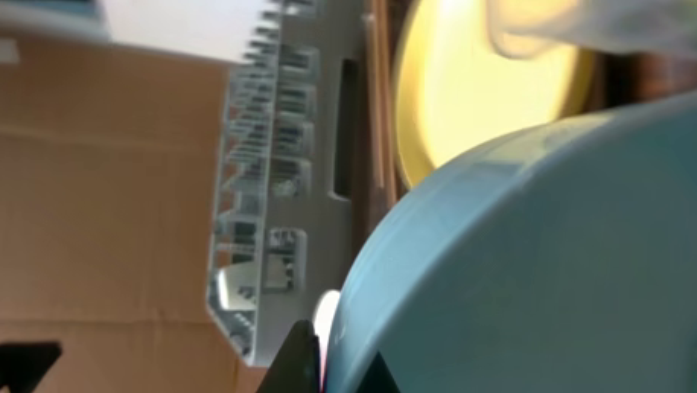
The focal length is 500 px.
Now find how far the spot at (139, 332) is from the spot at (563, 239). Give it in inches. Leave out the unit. 42.8
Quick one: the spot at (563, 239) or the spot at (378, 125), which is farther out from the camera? spot at (378, 125)
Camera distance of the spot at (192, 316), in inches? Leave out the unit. 42.4
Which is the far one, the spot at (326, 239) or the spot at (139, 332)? spot at (139, 332)
